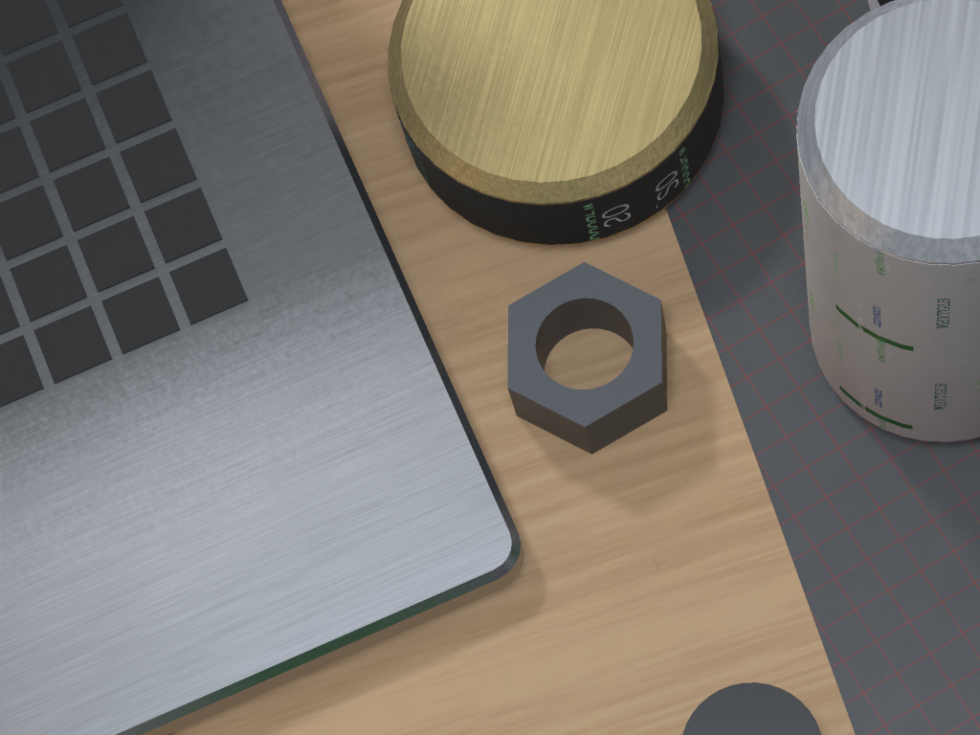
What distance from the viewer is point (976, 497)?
0.792m

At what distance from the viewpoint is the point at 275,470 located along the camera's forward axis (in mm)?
804

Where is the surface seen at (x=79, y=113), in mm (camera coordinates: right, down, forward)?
(-109, -67, 846)

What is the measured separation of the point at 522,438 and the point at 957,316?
0.456ft

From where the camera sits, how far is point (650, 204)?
2.683 feet

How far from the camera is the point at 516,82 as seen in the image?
2.656ft

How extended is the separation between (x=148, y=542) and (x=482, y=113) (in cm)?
13.7

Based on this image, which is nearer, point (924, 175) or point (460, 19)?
point (924, 175)

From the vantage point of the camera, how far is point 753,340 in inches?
32.07

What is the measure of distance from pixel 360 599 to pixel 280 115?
0.445ft

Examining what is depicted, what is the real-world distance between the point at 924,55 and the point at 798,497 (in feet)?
0.459

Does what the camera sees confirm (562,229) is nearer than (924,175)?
No

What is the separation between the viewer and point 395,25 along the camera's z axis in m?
0.823

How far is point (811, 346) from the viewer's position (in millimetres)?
812

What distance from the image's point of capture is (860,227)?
69.3 centimetres

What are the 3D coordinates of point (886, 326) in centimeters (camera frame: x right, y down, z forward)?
(9.1, -0.9, 73.2)

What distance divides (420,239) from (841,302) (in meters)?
0.140

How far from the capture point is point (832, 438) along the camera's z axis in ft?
2.633

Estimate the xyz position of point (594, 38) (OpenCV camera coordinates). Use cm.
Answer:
(2.7, -8.3, 81.1)

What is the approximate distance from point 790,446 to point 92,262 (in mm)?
187
